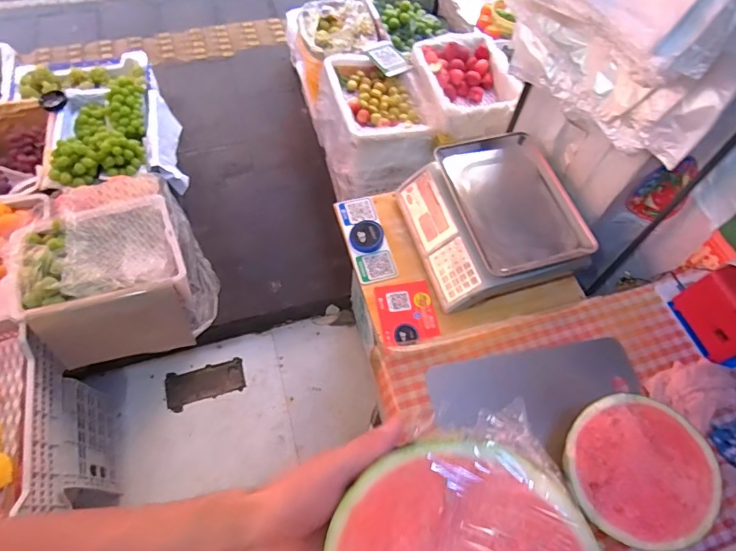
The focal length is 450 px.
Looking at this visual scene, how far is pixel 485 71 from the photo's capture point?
5.026ft

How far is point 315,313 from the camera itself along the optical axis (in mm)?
1640

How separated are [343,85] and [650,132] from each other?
1.054 meters

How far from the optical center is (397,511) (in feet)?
0.967

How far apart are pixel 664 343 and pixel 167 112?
5.833 ft

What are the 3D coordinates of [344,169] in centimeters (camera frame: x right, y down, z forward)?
(-7.8, -35.6, 151.8)

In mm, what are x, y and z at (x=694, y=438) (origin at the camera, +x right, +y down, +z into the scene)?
(419, 210, 585)

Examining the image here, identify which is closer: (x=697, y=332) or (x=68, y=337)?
(x=697, y=332)

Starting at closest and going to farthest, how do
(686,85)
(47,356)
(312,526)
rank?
(312,526), (686,85), (47,356)

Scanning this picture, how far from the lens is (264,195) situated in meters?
1.844

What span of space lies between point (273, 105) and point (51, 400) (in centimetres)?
153.6

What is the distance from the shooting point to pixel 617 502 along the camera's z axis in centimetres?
56.3

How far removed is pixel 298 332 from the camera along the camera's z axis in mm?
1609

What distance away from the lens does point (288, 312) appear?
1.626 m

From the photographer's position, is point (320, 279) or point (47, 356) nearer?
point (47, 356)

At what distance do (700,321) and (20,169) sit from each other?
201.9 centimetres

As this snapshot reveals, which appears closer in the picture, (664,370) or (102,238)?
(664,370)

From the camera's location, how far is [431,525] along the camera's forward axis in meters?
0.292

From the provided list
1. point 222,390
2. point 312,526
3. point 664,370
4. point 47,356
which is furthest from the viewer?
point 222,390

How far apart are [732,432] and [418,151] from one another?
1.067 m

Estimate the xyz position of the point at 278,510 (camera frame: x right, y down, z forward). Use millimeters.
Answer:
(-61, 160, 309)

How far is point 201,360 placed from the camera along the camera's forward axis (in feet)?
5.159

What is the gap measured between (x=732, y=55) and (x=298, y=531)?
2.442 ft
